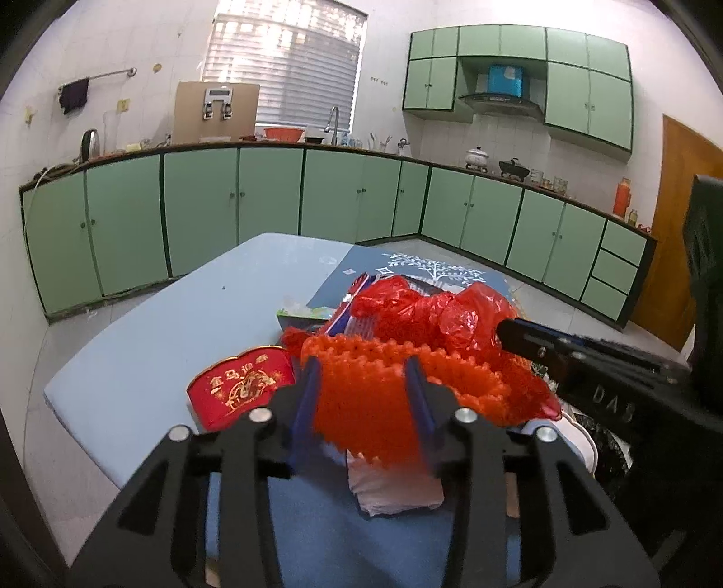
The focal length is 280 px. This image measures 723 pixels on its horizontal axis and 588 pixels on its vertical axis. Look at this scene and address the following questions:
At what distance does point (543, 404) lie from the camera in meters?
0.125

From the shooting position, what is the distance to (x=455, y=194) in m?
2.321

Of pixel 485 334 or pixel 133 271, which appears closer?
pixel 485 334

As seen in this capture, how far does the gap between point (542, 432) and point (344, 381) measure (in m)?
0.103

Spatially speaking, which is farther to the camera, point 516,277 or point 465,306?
point 516,277

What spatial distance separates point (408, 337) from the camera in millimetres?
187

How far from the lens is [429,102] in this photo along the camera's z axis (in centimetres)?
229.9

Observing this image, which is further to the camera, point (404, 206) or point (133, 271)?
point (404, 206)

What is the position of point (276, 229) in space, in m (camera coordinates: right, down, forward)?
(-0.555, -0.425, 1.658)

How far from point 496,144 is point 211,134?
2.600 metres

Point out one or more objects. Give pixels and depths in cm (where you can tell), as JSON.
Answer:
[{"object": "orange foam fruit net", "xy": [361, 407]}, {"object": "blue table", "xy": [149, 334], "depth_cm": 25.4}, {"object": "white tissue", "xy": [393, 488], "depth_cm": 14.0}]

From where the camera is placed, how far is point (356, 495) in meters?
0.143

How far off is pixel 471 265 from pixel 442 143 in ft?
5.256

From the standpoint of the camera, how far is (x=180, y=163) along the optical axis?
106.6 centimetres

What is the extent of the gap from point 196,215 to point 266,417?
5.089 feet

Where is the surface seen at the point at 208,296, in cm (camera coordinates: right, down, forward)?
(-21.7, 0.0, 34.2)

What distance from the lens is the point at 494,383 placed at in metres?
0.142

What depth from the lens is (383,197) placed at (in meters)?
2.175
